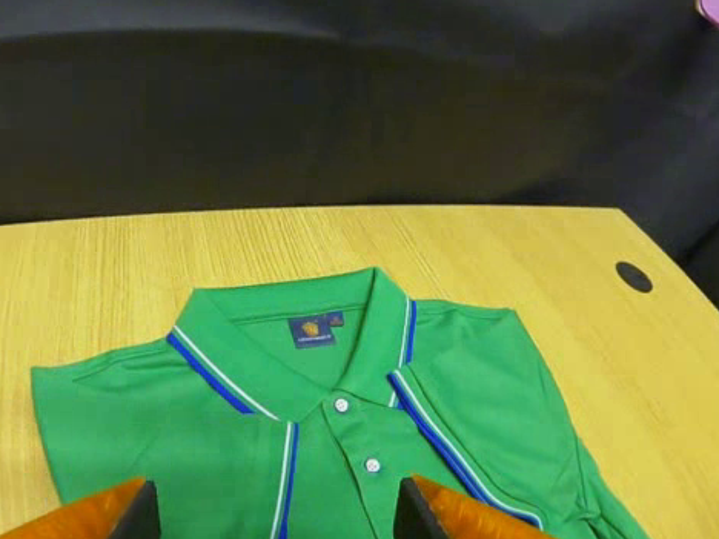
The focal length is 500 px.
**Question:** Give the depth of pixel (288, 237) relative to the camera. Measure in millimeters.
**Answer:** About 392 millimeters.

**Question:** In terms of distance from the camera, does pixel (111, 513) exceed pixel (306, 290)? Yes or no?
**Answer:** No.

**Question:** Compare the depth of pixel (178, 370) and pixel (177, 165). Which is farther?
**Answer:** Pixel (177, 165).

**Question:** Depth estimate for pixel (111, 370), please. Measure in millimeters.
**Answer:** About 244 millimeters.

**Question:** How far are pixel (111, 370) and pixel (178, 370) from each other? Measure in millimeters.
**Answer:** About 39 millimeters.

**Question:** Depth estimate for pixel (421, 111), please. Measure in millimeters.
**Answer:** About 388 millimeters.

